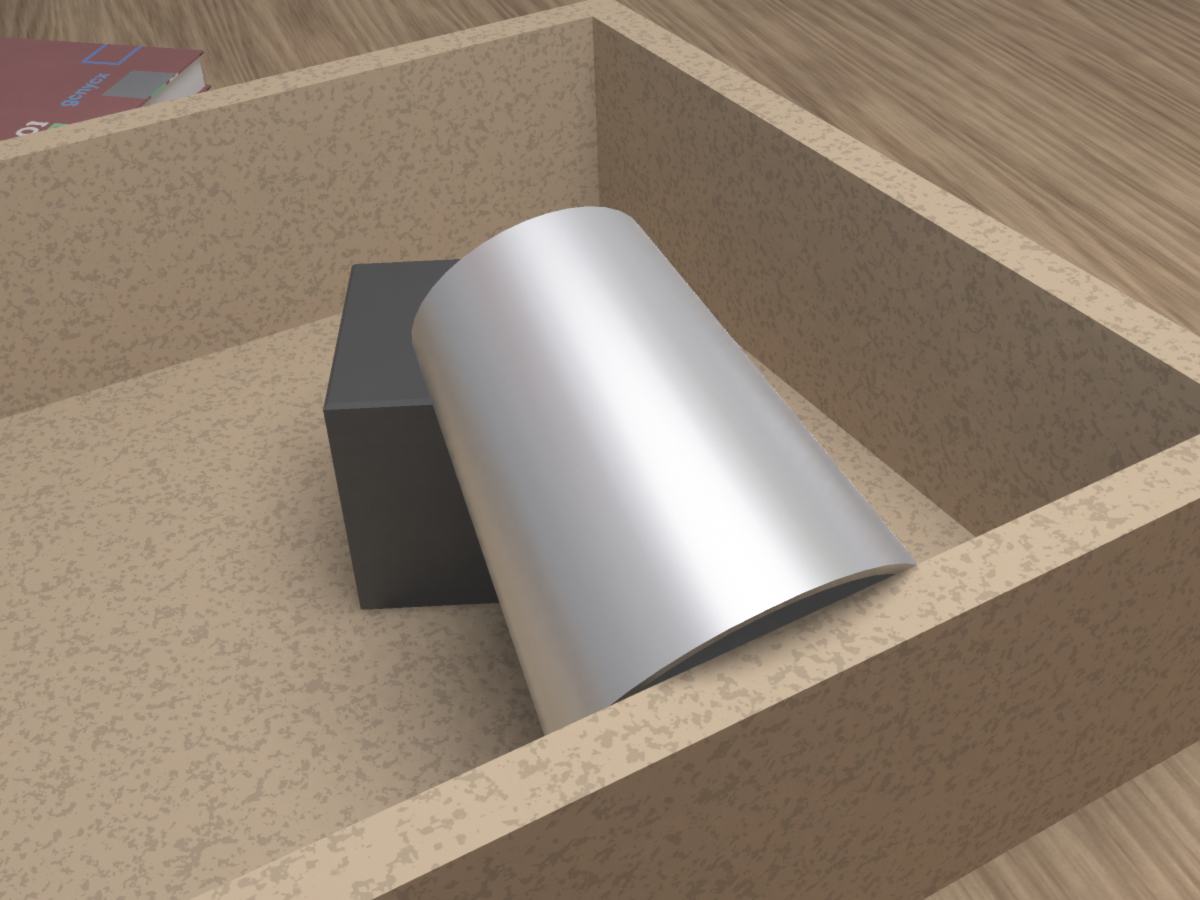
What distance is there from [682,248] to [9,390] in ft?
0.633

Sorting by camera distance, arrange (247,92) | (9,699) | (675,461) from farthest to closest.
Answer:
(247,92), (9,699), (675,461)

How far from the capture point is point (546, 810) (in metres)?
0.188

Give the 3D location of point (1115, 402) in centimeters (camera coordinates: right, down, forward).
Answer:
(10.2, -0.9, 28.0)

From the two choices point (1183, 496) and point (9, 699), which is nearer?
point (1183, 496)

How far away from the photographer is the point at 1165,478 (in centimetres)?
23.8

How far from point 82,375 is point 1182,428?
28.5 centimetres

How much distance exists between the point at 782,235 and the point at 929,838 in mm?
171

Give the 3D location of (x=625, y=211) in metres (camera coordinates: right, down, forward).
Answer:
(0.008, -0.074, 0.440)

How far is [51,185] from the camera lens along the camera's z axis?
362 millimetres

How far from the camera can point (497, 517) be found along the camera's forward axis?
0.755 ft

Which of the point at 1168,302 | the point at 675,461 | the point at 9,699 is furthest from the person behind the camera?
the point at 1168,302

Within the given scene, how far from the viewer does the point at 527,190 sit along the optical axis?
0.437 meters

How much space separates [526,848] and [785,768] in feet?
0.146

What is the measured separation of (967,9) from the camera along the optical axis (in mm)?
613

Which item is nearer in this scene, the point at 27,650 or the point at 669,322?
the point at 669,322

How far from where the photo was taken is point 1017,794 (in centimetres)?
25.8

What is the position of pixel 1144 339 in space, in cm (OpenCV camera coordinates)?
(10.5, -2.1, 27.2)

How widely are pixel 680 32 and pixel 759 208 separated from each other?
0.848 ft

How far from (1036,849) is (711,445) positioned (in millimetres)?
114

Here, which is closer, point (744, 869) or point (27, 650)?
point (744, 869)

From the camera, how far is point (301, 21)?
0.628 meters

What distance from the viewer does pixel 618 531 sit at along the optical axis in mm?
213
